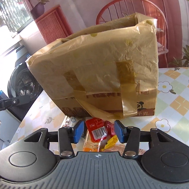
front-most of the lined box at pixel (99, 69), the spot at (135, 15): lined box at pixel (99, 69)
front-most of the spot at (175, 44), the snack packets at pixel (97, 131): snack packets at pixel (97, 131)
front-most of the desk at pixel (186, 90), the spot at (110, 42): spot at (110, 42)
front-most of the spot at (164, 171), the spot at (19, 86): spot at (164, 171)
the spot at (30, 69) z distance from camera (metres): 0.233
